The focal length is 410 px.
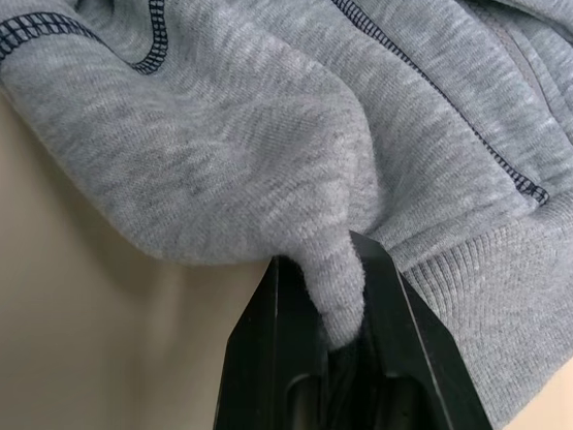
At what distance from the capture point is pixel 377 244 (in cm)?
7.1

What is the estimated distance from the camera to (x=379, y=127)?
0.104 m

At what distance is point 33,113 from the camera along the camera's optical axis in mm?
82

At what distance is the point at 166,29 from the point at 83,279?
0.068m

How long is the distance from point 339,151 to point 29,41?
0.218 feet

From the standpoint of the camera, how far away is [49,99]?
0.264 ft

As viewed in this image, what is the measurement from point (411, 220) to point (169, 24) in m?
0.078

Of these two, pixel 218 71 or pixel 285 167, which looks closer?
pixel 285 167

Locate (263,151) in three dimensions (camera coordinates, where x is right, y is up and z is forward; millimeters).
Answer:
(-5, 13, 84)

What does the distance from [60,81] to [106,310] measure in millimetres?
57

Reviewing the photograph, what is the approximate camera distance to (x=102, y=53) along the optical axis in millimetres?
92

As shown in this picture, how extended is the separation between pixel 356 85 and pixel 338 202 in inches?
2.11

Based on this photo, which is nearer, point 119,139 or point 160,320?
point 119,139

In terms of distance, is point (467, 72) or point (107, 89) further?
point (467, 72)

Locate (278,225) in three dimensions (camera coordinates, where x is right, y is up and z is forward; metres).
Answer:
(-0.001, -0.002, 0.065)

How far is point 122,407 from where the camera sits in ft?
0.335

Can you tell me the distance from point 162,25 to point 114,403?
97 mm

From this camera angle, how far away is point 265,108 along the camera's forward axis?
93 mm

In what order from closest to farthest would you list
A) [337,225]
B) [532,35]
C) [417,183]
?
[337,225] → [417,183] → [532,35]

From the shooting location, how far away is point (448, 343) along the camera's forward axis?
0.062 m

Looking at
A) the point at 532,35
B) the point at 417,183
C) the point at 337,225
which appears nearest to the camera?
the point at 337,225

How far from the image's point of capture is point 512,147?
0.116m

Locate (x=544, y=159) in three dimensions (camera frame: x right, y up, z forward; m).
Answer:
(0.075, 0.016, 0.117)
